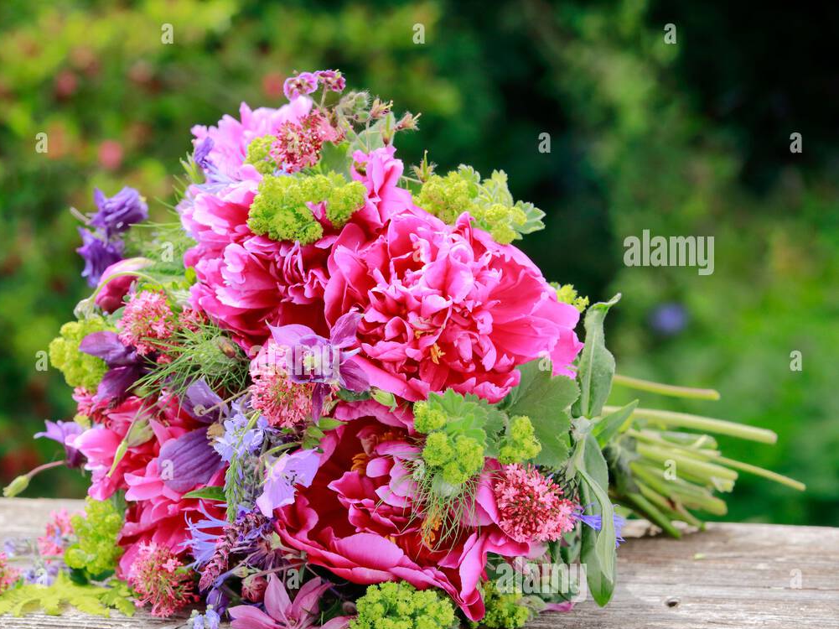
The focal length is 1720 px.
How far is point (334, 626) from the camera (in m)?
0.94
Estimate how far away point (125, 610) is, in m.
0.99
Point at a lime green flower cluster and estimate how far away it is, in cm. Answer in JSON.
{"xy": [479, 203], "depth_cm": 96.3}
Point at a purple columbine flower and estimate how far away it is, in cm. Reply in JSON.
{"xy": [323, 356], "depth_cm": 89.2}
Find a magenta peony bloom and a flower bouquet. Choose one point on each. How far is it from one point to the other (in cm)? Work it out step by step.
Magenta peony bloom: at (382, 517), depth: about 92.1 cm
Flower bouquet: at (340, 403), depth: about 92.2 cm
Offset in the image plane: about 6.5 cm
Depth offset = 92.2 - 92.1 = 0.1 cm
Total distance = sqrt(offset in the image plane^2 + depth offset^2) = sqrt(6.5^2 + 0.1^2) = 6.5 cm
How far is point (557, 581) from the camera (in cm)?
97.6
